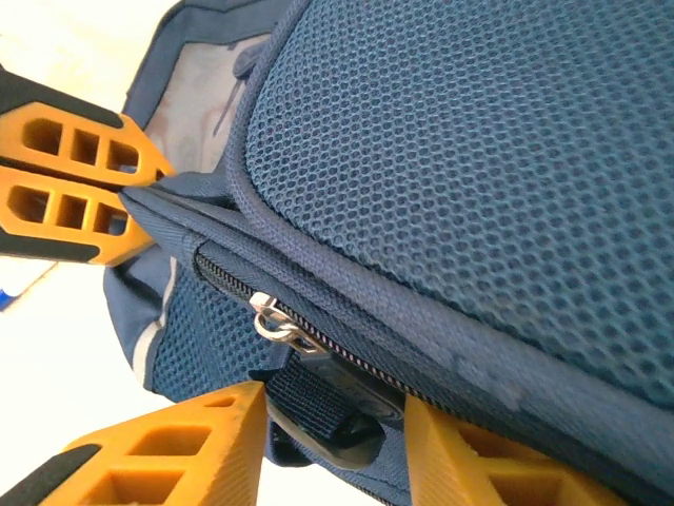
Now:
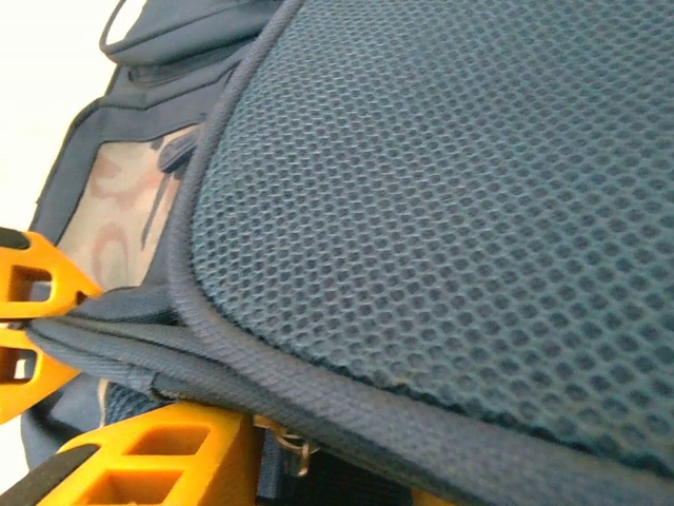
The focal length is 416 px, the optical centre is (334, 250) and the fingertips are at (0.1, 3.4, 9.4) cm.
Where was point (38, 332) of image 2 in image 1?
[127, 195]
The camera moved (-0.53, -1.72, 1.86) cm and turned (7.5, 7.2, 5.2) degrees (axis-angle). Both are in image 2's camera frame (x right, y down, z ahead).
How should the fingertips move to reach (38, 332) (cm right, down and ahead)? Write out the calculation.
In image 1: (127, 195)
Lens distortion: small
With the camera's turn undone = (127, 195) rotated by (-7.5, -7.2, -5.2) degrees = (57, 270)
Shift in y = 270 - 332 = -62 px
Pixels from centre = 270 - 250 = 20 px
Depth = (focal length * move down - pixels from centre * move ahead) / shift = (416 * (-1.72) - 20 * 1.86) / (-62) = (-715.52 - 37.2) / (-62) = -752.72 / (-62) = 12.1 cm
Right of the camera = (x - centre x) * depth / focal length = (38 - 334) * 12.1 / 416 = -8.6 cm
Down from the camera = (y - centre y) * depth / focal length = (332 - 250) * 12.1 / 416 = 2.4 cm
Offset = (right, down, depth) - fingertips = (-8.6, 2.4, 12.1) - (0.1, 3.4, 9.4) = (-8.7, -1.0, 2.7) cm
Between the fingers? no
